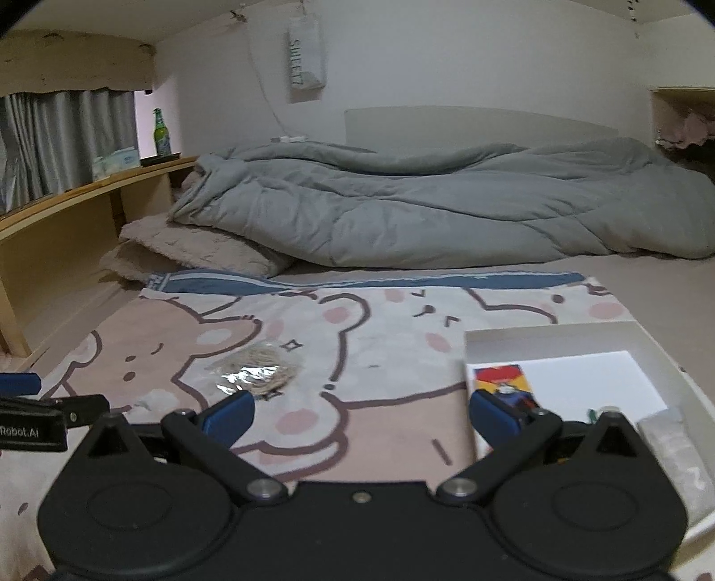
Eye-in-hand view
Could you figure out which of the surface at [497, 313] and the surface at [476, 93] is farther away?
Probably the surface at [476, 93].
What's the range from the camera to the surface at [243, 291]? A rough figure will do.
About 647 mm from the camera.
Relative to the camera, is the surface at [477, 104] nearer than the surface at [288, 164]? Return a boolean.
False
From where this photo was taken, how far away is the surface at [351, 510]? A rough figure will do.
Approximately 50 mm.
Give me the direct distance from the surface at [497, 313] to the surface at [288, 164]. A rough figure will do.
Roughly 701 mm in a straight line.
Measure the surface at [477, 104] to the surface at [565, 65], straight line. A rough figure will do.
Looks like 458 mm.
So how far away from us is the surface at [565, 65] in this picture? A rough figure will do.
Its depth is about 872 mm.
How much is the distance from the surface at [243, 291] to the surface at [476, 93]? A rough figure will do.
Roughly 1078 mm in a straight line.
